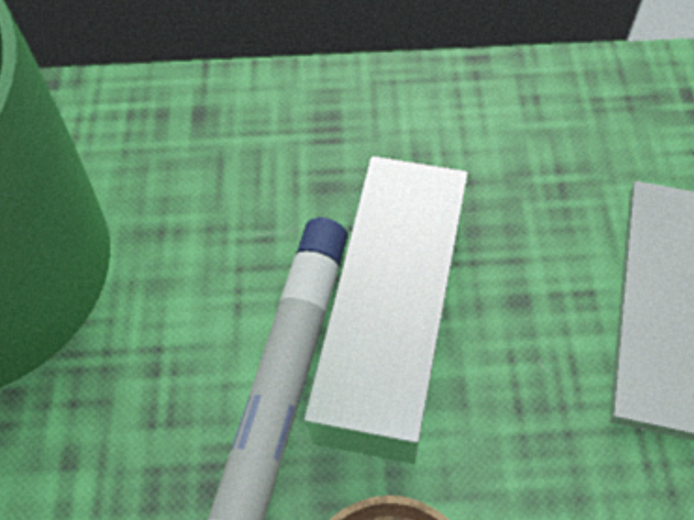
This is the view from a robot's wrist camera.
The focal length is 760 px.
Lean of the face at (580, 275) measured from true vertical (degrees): 90
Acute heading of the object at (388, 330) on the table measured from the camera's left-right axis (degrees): 77
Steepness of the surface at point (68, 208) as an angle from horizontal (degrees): 86
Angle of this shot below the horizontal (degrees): 61
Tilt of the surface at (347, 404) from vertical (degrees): 90
